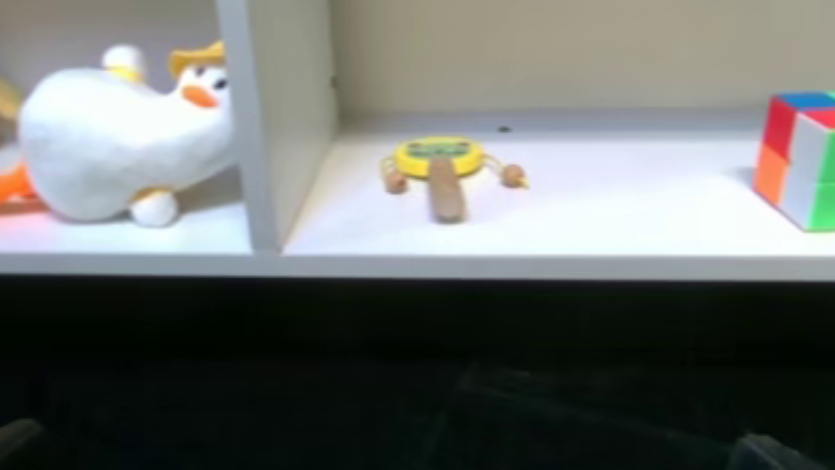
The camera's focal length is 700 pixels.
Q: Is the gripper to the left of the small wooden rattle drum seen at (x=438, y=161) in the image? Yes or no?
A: yes
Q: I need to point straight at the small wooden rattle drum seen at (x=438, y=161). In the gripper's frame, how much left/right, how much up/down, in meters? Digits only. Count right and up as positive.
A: (0.022, -0.079)
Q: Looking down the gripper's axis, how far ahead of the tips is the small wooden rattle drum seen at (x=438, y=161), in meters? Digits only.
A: 0.285
